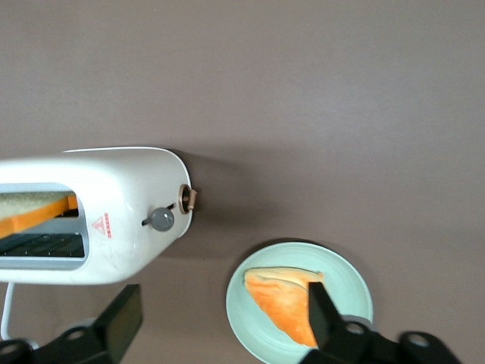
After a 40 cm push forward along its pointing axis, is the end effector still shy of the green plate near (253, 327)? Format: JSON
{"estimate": false}

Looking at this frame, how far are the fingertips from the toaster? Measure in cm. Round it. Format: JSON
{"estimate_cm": 16}

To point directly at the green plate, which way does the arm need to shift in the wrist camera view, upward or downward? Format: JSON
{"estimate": "down"}

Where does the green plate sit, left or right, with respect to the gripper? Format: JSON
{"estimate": "right"}

